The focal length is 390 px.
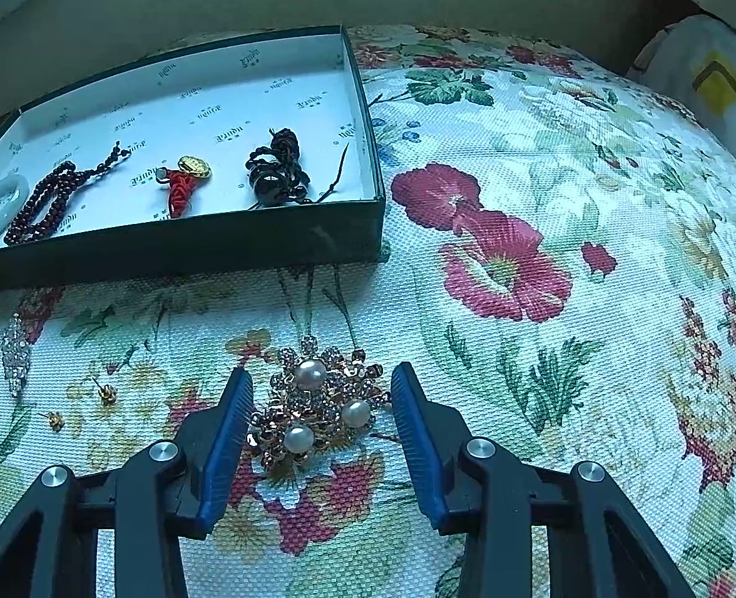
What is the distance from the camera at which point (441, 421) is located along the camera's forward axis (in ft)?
0.300

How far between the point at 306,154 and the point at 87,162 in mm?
167

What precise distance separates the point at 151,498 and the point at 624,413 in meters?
0.160

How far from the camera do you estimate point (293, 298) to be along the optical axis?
0.152 metres

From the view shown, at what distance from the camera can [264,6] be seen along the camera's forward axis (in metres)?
0.391

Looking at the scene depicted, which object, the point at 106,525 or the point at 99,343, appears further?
the point at 99,343

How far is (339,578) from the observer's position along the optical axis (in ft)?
0.318

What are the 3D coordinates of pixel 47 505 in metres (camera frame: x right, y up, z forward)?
(-0.062, -0.043, 0.048)

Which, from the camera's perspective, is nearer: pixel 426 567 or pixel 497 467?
pixel 497 467

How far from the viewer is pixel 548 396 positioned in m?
0.131

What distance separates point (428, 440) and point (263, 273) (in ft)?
0.341

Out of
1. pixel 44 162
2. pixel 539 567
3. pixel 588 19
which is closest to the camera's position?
pixel 539 567

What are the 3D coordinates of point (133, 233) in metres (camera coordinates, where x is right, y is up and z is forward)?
(-0.091, 0.025, 0.129)

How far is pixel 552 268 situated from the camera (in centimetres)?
16.2

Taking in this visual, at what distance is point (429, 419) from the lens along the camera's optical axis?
0.301 feet

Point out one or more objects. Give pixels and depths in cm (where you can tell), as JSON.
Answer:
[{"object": "brooch", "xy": [318, 407], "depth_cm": 12.0}, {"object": "gold charm", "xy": [187, 179], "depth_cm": 17.7}, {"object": "black bead string", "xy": [277, 170]}, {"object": "sparkly pin", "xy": [16, 354], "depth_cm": 12.3}]

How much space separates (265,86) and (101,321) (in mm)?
209

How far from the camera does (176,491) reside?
0.216ft
